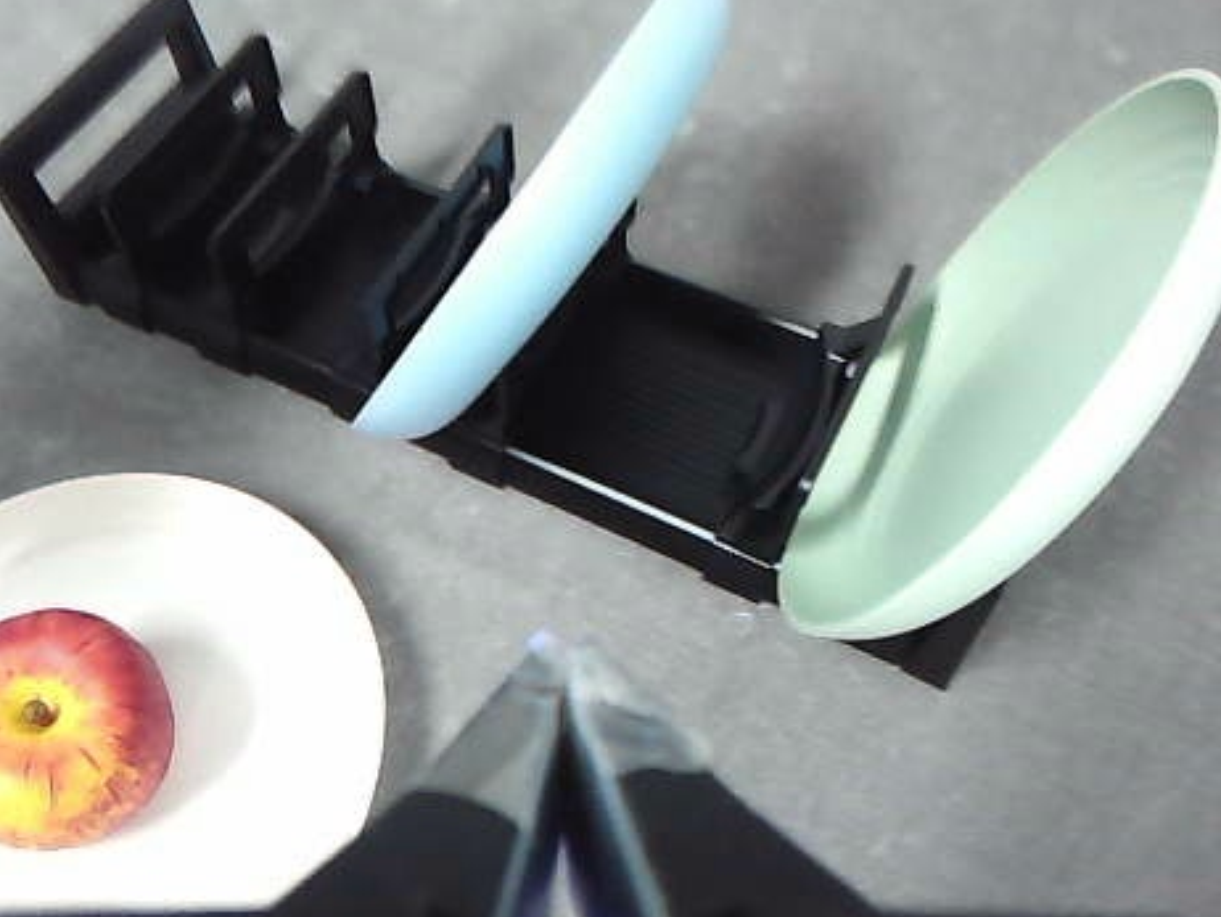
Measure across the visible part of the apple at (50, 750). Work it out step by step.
Real size ~ 7.0 cm
Edges: (50, 609), (50, 846)
Size in the image = 846 - 609 = 237 px
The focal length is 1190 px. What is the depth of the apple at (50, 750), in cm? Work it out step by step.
Depth = focal length * real size / size in the image = 1190 * 7.0 / 237 = 35.1 cm
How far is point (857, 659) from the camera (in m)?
0.420
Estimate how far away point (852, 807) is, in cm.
39.3
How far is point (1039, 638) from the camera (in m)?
0.421
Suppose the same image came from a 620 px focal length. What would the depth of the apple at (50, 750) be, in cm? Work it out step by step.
Depth = focal length * real size / size in the image = 620 * 7.0 / 237 = 18.3 cm
